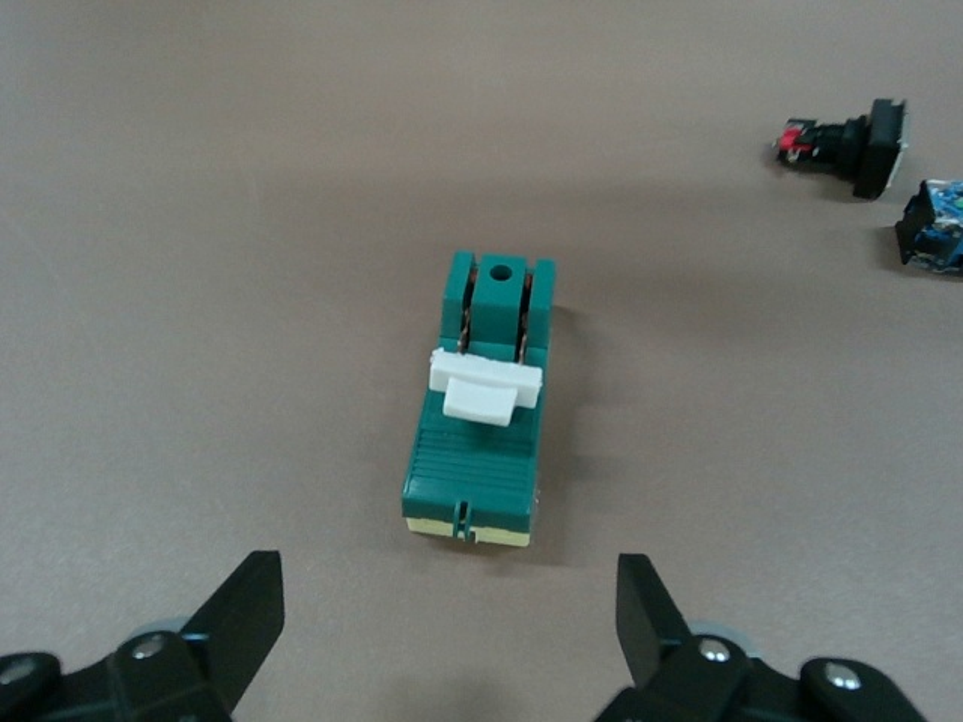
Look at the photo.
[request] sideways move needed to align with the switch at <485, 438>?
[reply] For the switch at <485, 438>: 1.0 centimetres to the right.
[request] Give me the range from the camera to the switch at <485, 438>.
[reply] The switch at <485, 438> sits about 20.0 centimetres away.
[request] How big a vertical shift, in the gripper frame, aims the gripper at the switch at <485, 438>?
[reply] Offset is 3.5 centimetres up.
